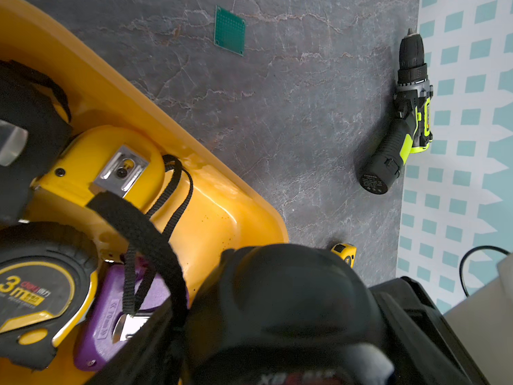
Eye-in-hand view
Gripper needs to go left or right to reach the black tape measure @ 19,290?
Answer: left
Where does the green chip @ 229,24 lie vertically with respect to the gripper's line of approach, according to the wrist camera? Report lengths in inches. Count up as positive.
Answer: 4.5
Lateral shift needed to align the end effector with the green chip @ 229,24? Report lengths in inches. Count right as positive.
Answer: -1.6
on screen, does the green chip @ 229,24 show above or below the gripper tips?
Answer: above
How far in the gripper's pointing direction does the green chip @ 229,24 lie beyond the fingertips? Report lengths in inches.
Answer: 7.3
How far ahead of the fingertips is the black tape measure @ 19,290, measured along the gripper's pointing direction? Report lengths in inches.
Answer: 0.8
